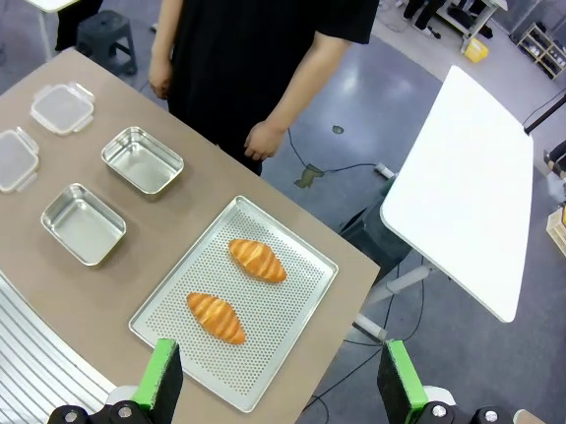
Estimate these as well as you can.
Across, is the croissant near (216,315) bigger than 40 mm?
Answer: Yes
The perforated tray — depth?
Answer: 779 mm
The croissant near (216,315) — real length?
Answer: 129 mm
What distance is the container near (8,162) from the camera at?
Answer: 712 mm
